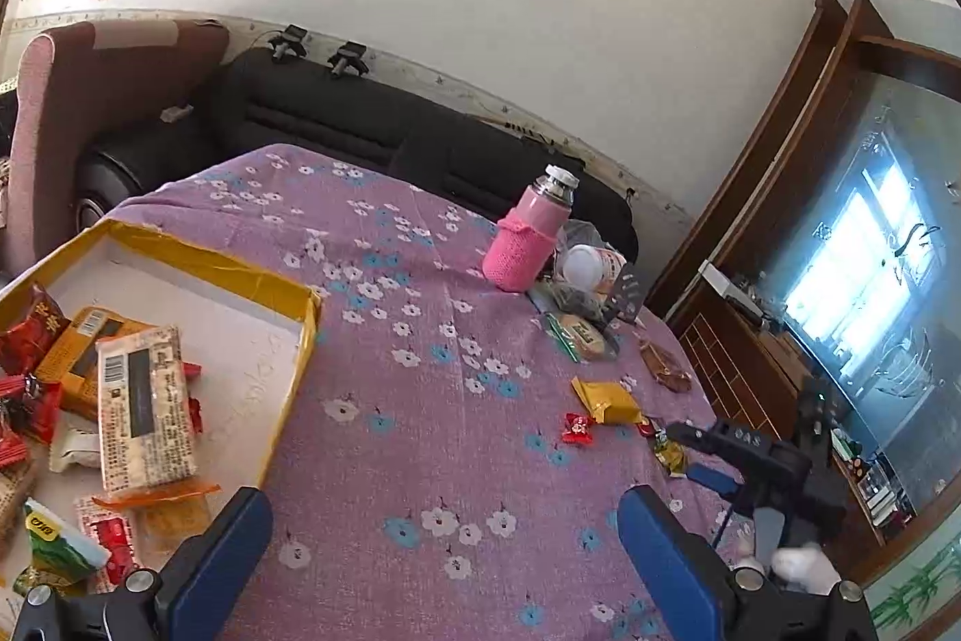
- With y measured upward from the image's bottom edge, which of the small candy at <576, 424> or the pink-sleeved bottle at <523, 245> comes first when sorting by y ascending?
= the small candy
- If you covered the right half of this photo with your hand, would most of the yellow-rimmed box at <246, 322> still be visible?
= yes
